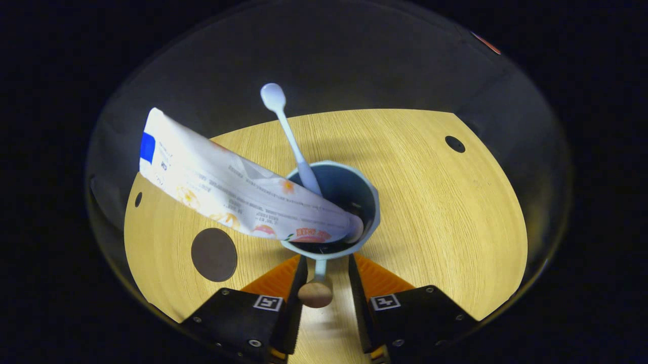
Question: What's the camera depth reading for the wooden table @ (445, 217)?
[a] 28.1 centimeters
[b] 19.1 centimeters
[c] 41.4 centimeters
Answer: b

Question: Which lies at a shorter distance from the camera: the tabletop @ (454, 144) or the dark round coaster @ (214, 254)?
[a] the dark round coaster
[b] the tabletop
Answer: a

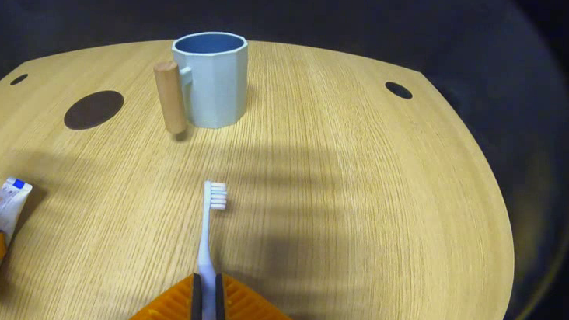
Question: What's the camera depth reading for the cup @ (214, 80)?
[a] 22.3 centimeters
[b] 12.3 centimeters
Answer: a

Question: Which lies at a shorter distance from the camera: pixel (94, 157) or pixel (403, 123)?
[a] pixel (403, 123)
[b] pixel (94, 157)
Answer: b

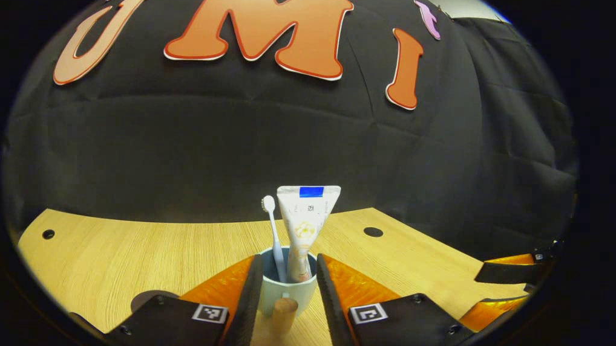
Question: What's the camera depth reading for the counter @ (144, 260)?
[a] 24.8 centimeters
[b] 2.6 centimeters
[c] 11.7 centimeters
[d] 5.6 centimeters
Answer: a

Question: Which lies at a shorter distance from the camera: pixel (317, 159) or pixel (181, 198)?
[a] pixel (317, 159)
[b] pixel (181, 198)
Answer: b

